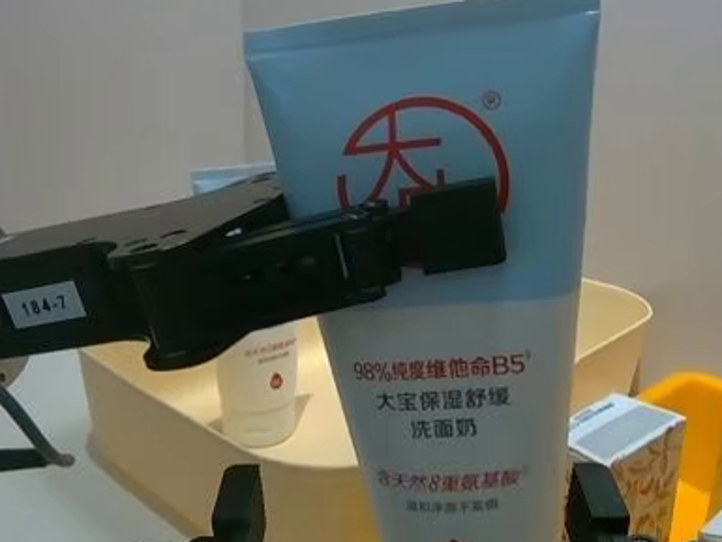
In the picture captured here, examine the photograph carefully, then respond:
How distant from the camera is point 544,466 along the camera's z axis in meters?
0.178

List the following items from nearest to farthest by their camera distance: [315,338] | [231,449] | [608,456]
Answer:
1. [608,456]
2. [231,449]
3. [315,338]

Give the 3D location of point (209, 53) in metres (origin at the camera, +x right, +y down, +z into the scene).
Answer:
(-0.169, -0.240, 0.848)

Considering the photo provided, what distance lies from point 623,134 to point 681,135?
0.140ft

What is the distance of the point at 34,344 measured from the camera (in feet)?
0.598

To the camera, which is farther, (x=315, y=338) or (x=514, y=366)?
(x=315, y=338)

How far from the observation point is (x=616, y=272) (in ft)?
1.811

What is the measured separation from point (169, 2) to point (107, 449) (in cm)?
52.9

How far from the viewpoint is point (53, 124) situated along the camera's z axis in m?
0.759

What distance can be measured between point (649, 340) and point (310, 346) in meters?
0.262

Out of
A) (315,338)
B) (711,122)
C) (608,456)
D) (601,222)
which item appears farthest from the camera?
(315,338)

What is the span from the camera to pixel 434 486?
0.585ft

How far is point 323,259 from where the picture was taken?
15.2 cm

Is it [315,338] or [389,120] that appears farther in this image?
[315,338]

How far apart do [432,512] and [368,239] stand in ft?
0.247

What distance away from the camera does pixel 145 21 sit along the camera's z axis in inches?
31.09

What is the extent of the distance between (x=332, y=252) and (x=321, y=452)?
343 mm

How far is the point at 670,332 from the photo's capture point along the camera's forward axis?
52.6 cm

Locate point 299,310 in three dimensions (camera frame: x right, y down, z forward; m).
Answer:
(-0.013, 0.008, 0.155)

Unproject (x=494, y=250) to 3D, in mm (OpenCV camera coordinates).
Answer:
(28, -4, 157)

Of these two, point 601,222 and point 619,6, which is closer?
point 619,6

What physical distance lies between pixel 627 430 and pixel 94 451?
32.5 centimetres

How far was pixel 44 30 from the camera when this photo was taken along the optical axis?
0.729 meters
